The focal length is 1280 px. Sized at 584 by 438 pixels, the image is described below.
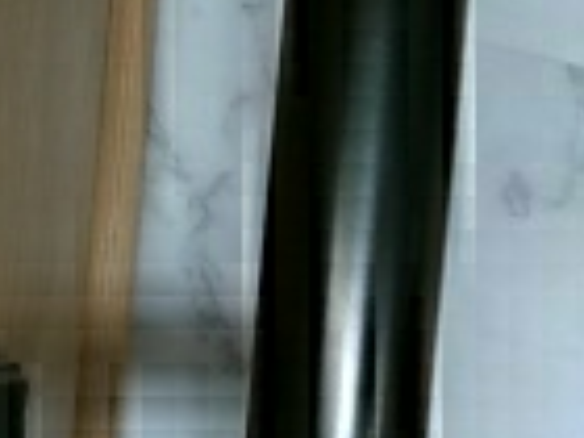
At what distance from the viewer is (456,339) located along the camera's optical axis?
0.762ft

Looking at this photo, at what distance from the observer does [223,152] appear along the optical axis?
23.5 cm

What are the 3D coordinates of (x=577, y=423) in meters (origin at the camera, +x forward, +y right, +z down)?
(0.229, 0.051, 0.036)

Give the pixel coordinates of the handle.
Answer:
[352,148]

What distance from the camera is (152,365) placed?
0.793ft

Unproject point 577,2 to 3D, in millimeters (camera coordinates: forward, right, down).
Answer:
(220, 50, -38)

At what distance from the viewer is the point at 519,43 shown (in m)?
0.223

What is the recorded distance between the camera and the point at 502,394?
0.231 meters

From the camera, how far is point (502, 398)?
0.232m

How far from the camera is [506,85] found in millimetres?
225

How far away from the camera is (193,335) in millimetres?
240
